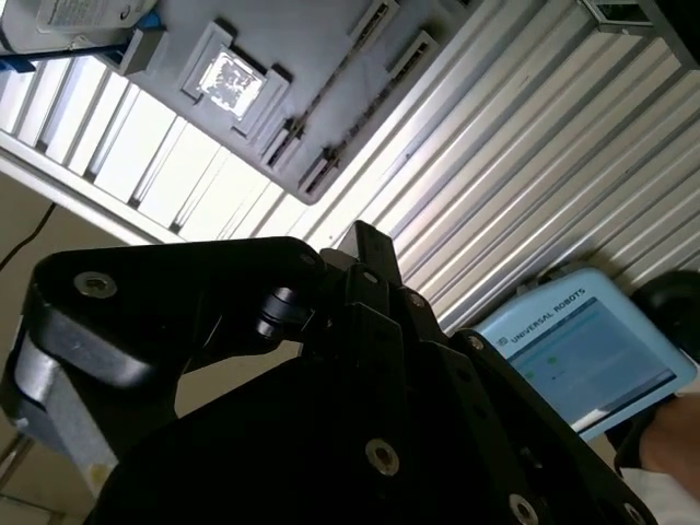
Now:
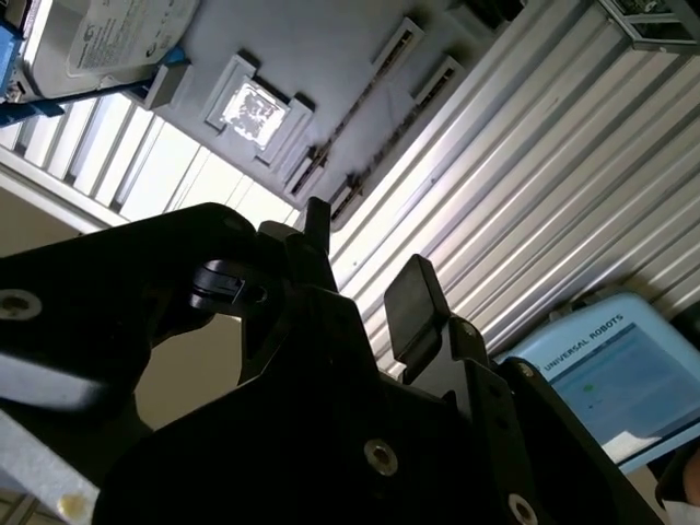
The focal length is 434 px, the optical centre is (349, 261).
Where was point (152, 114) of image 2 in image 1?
[127, 81]
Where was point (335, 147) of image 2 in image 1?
[311, 119]
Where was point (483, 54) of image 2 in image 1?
[458, 29]
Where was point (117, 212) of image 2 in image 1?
[91, 182]
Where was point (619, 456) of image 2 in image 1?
[580, 425]
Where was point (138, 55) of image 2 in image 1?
[112, 16]
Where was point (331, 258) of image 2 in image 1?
[308, 231]
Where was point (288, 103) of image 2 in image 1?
[265, 73]
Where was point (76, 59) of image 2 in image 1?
[46, 15]
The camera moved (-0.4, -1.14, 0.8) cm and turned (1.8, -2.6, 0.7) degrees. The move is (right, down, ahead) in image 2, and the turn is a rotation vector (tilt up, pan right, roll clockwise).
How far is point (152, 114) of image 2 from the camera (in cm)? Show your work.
Match in image 1: (127, 81)
Lens distortion: small
With the camera's turn undone = (127, 81) rotated by (-1.8, 2.6, -0.7) degrees = (152, 103)
Parallax in y = 103 − 114 = -11 px
Pixels from centre = 103 − 261 = -158 px
Depth = (focal length × move down − pixels from centre × move ahead) / parallax = (434 × (-1.14) − (-158) × 0.8) / (-11) = (-494.76 − (-126.4)) / (-11) = -368.36 / (-11) = 33.5 cm
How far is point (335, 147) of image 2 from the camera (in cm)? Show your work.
Match in image 1: (311, 119)
Lens distortion: small
With the camera's turn undone = (311, 119) rotated by (-1.8, 2.6, -0.7) degrees = (329, 135)
Parallax in y = 135 − 147 = -12 px
Pixels from centre = 135 − 261 = -126 px
Depth = (focal length × move down − pixels from centre × move ahead) / parallax = (434 × (-1.14) − (-126) × 0.8) / (-12) = (-494.76 − (-100.8)) / (-12) = -393.96 / (-12) = 32.8 cm
